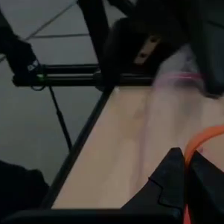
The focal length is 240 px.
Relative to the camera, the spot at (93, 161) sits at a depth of 422 mm.
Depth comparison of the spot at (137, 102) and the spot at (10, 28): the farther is the spot at (10, 28).
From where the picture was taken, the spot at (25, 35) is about 3109 mm away.
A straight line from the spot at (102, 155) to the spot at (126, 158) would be 45 mm long.
